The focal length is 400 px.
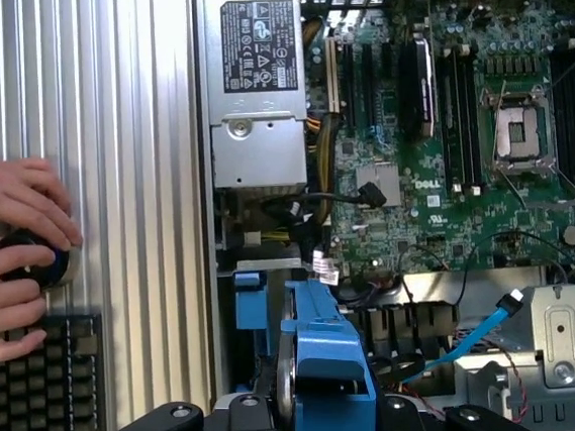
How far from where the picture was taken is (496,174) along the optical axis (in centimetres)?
42.8

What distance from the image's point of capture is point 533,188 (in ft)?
1.41

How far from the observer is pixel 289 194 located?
13.04 inches

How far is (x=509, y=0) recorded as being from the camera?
1.391 ft

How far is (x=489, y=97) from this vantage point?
1.399ft

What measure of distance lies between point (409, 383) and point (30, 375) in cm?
36.1

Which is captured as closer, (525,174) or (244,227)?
(244,227)

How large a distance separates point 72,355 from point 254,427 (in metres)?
0.38

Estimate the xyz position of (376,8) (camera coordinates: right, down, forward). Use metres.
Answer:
(0.096, -0.225, 0.431)

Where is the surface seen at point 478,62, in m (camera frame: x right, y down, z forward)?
(0.207, -0.166, 0.431)

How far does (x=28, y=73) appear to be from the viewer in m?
0.43

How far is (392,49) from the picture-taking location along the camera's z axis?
42.8 cm

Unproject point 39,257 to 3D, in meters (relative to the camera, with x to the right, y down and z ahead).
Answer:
(-0.237, 0.041, 0.373)

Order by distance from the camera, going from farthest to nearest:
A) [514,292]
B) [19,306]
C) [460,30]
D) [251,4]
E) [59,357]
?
1. [460,30]
2. [59,357]
3. [19,306]
4. [514,292]
5. [251,4]

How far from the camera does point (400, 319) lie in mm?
343

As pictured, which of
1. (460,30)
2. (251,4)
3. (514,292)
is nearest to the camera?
(251,4)

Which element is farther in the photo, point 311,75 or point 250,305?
point 311,75

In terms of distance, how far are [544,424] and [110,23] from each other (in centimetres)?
58.3

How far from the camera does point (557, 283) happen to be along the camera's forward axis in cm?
44.0

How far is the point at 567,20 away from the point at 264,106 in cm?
38.8

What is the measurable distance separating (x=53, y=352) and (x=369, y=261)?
1.088 feet

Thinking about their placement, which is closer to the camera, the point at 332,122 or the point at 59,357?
the point at 332,122

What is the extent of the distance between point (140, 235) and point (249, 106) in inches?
9.12
